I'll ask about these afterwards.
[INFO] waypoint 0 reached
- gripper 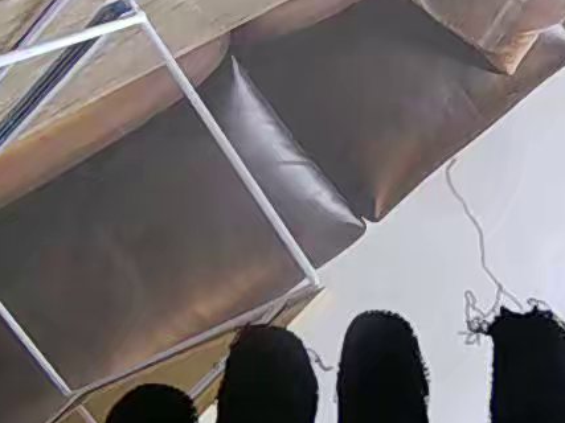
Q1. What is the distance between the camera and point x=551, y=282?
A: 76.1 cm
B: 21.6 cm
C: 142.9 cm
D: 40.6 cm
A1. A

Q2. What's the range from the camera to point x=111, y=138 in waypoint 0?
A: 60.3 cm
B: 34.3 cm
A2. A

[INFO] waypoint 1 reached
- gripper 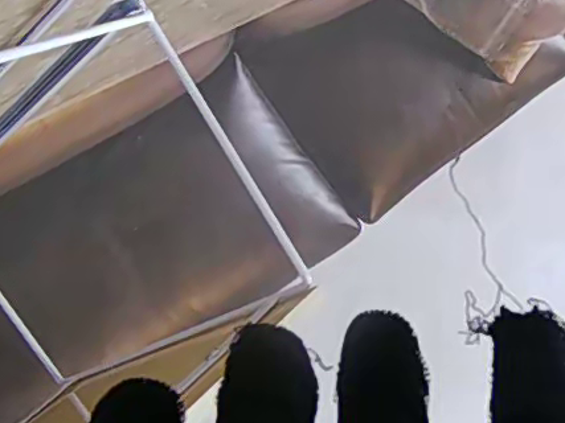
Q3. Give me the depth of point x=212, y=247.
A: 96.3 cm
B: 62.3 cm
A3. B

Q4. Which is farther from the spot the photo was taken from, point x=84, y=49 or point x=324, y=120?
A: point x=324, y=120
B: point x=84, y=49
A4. A

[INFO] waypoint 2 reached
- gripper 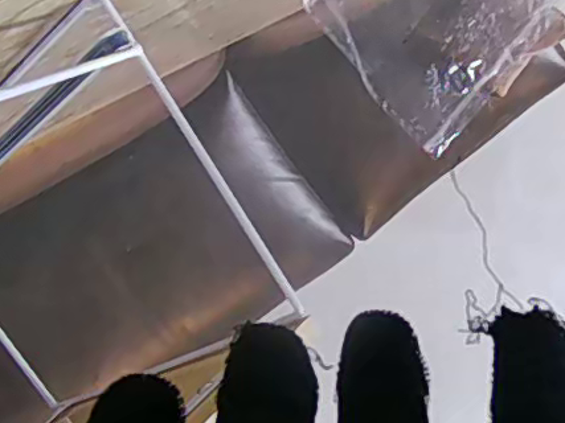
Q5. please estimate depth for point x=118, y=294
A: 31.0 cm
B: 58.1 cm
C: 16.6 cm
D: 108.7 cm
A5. B

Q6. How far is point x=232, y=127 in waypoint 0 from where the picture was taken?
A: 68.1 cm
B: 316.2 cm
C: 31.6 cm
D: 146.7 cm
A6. A

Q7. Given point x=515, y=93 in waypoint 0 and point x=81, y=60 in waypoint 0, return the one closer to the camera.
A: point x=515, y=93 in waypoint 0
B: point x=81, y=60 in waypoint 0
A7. B

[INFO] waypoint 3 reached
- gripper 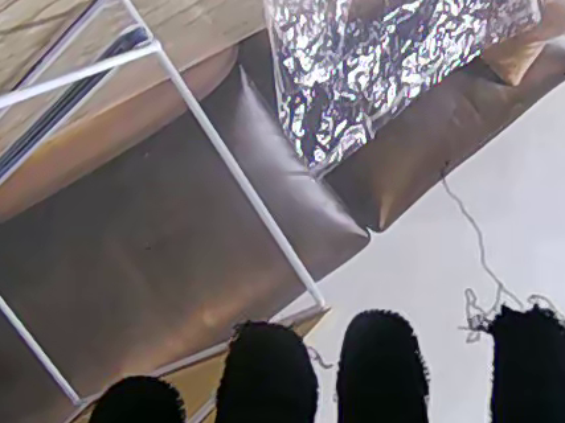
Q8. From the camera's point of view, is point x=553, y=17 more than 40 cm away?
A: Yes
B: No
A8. A

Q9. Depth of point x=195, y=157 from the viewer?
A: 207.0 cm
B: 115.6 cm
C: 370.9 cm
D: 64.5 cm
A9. D

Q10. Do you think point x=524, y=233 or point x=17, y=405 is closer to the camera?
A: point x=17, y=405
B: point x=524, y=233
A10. A

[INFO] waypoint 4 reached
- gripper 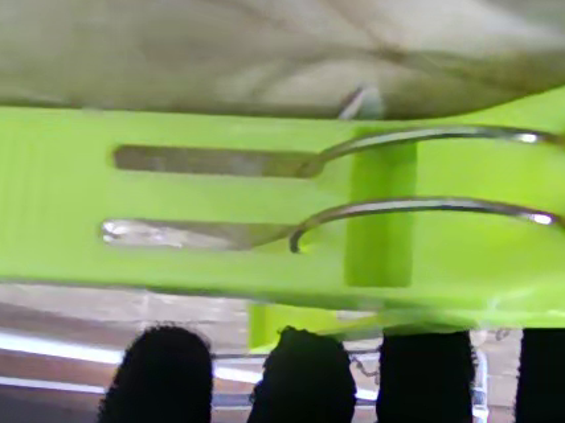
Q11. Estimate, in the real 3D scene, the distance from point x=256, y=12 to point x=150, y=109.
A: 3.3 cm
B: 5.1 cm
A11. A

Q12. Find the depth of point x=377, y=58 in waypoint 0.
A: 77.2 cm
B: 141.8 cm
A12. A

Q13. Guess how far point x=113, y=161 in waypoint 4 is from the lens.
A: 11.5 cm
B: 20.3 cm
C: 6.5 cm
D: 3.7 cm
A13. A

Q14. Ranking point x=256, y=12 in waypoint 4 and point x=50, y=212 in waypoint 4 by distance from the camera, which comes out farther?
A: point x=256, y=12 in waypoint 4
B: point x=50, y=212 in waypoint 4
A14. B

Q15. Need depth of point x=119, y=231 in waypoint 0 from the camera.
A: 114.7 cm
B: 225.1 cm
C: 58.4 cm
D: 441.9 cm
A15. C

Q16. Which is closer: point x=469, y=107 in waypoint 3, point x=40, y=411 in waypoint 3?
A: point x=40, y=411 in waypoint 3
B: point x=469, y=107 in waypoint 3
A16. A

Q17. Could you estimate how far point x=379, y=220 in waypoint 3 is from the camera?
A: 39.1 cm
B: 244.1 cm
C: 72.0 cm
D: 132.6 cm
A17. C

